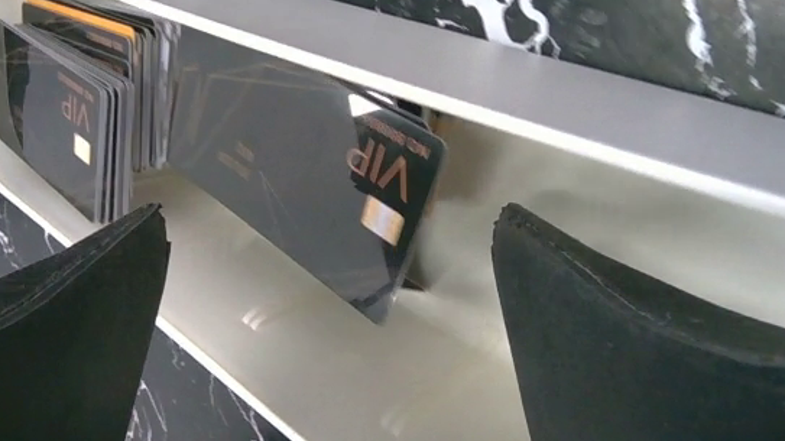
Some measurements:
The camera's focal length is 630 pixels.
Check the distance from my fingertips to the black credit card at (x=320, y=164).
Something like 2.3 cm.

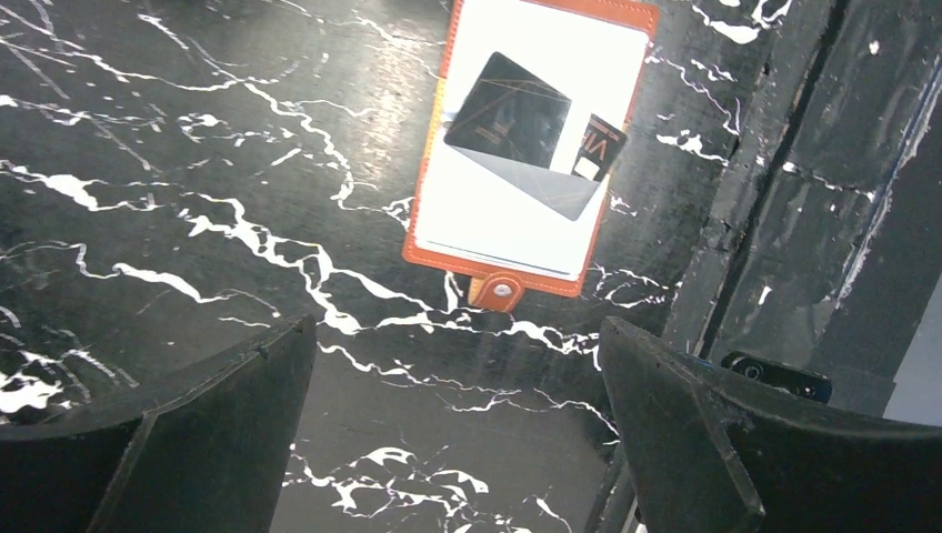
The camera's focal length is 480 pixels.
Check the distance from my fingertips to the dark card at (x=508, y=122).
Something like 14.2 cm.

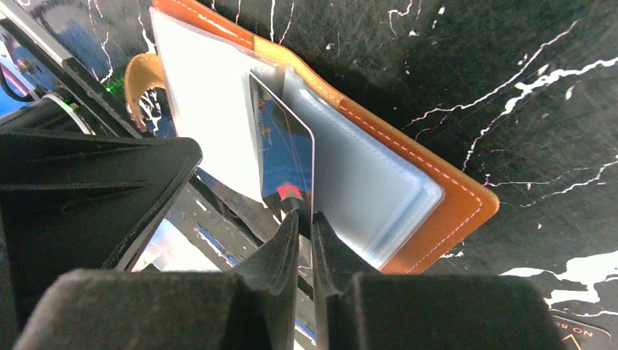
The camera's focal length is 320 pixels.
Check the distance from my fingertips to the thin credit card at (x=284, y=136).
Something like 4.1 cm.

